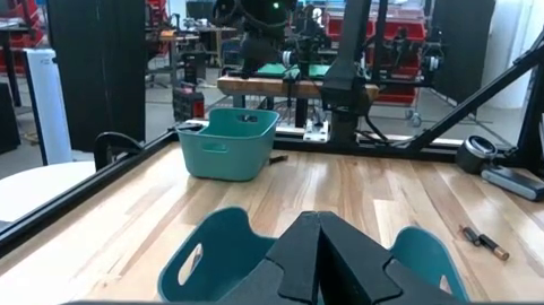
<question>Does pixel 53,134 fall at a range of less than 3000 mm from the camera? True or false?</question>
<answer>True</answer>
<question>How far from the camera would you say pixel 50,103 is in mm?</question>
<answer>2390 mm</answer>
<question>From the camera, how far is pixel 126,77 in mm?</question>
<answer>3171 mm</answer>
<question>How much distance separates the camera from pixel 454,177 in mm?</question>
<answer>652 mm</answer>
